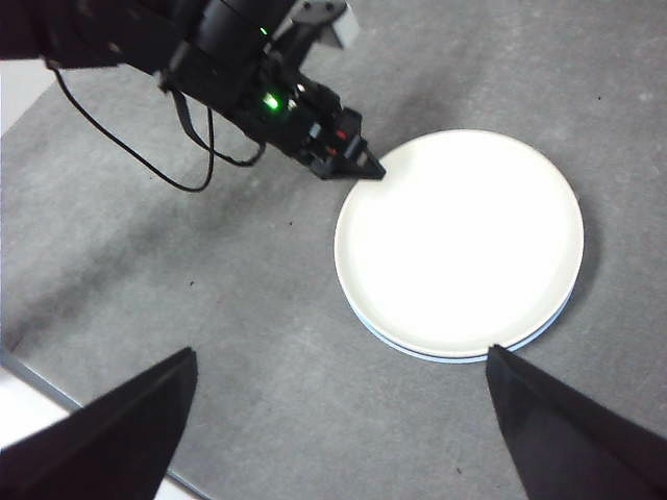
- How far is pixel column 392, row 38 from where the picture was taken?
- Around 60.7 centimetres.
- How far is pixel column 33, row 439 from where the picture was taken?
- Around 7.9 centimetres.
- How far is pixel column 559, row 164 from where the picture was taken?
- Around 45.2 centimetres.
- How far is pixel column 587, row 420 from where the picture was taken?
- Around 8.3 centimetres.
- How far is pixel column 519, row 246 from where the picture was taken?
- Around 41.3 centimetres.
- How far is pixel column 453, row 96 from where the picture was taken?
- Around 53.1 centimetres.
